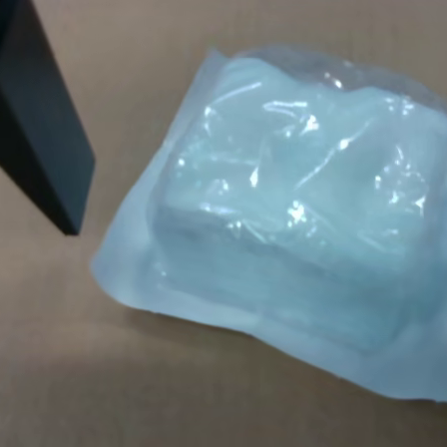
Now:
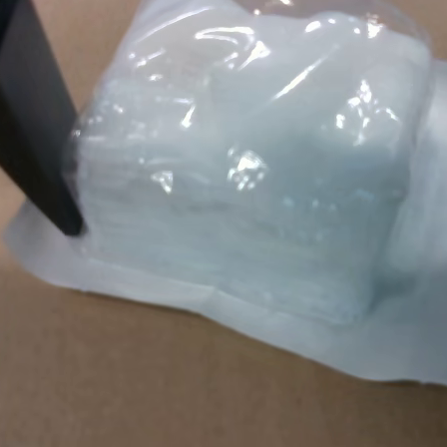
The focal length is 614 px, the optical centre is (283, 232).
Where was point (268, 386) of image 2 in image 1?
[305, 394]
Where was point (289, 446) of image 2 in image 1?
[324, 445]
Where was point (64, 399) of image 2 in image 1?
[132, 401]
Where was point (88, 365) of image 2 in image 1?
[151, 373]
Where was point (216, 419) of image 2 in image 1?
[261, 421]
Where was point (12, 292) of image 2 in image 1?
[84, 308]
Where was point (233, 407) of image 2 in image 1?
[276, 411]
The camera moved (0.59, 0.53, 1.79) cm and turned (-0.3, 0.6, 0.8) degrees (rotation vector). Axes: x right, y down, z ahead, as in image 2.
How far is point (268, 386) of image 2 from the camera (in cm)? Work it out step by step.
Same point in image 1: (305, 394)
Lens distortion: small
With the camera's turn undone = (305, 394) rotated by (0.3, -0.6, -0.8) degrees = (301, 390)
Parallax in x = 301 − 268 = 33 px
Pixels from centre = 301 − 283 = 18 px
Depth = (focal length × move right − pixels from centre × move ahead) / parallax = (614 × 0.59 − 18 × 1.79) / 33 = (362.26 − 32.22) / 33 = 330.04 / 33 = 10.0 cm
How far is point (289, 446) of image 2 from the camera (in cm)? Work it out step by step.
Same point in image 1: (324, 445)
Lens distortion: small
With the camera's turn undone = (324, 445) rotated by (0.3, -0.6, -0.8) degrees = (320, 441)
Parallax in x = 320 − 289 = 31 px
Pixels from centre = 320 − 283 = 37 px
Depth = (focal length × move right − pixels from centre × move ahead) / parallax = (614 × 0.59 − 37 × 1.79) / 31 = (362.26 − 66.23) / 31 = 296.03 / 31 = 9.5 cm
